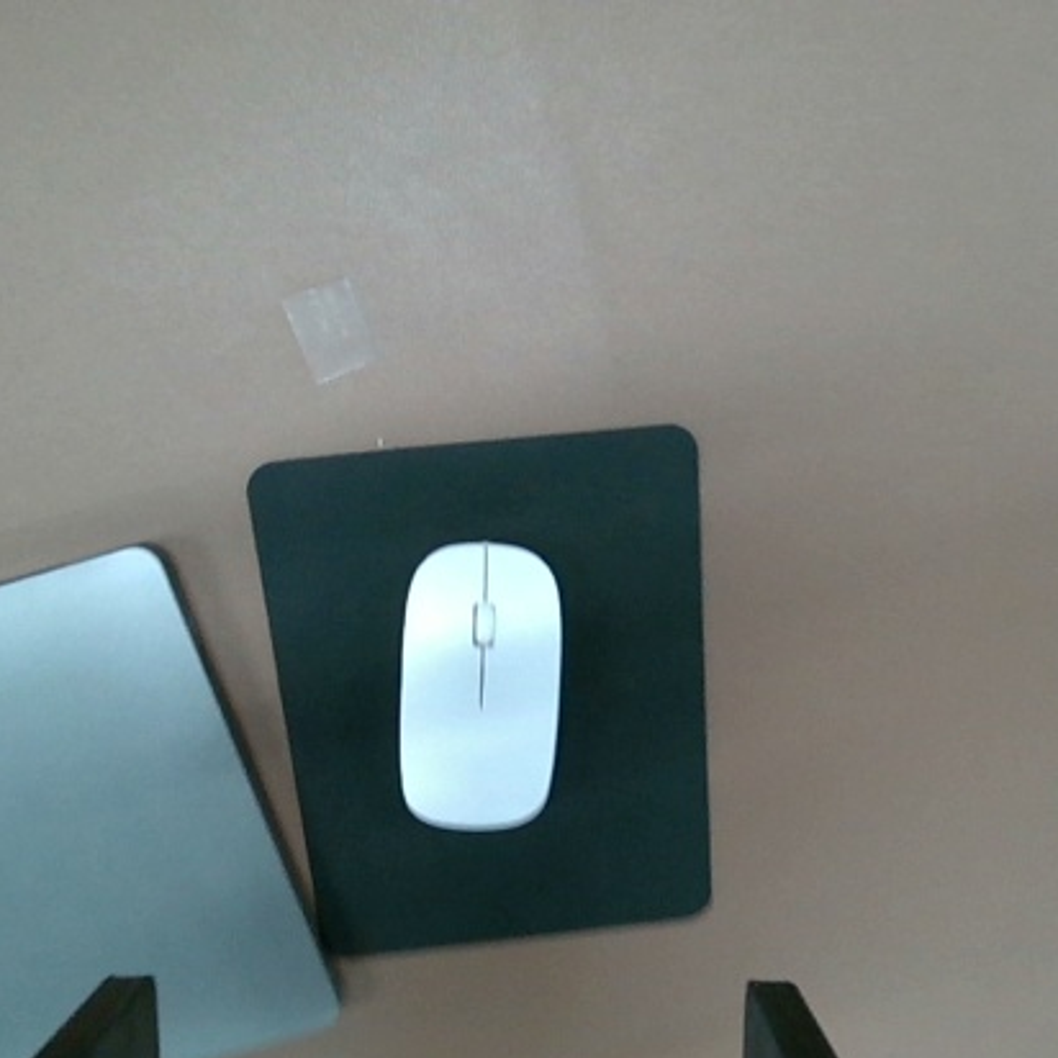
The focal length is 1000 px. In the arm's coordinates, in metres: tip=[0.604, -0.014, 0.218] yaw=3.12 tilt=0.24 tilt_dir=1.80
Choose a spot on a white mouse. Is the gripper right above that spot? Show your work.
White mouse: at (484, 602)
Spot straight below the gripper: (451, 617)
Offset right in the picture ≈ 0.012 m
Offset up in the picture ≈ 0.005 m
Picture right, in the arm's axes = (cos(yaw), sin(yaw)) = (cos(3.12), sin(3.12)) = (-1.000, 0.022)
Picture up, in the arm's axes = (-sin(yaw), cos(yaw)) = (-0.022, -1.000)
Move = offset right × picture right + offset up × picture up = 0.012 × (-1.000, 0.022) + 0.005 × (-0.022, -1.000) = (-0.012, -0.005) m
Goal = tip + move = (0.604, -0.014) + (-0.012, -0.005) = (0.592, -0.019) m
Length of the move = √((-0.012)² + (-0.005)²) = 0.013 m
Lined up (within 0.02 m)? 0.013 < 0.02, so yes
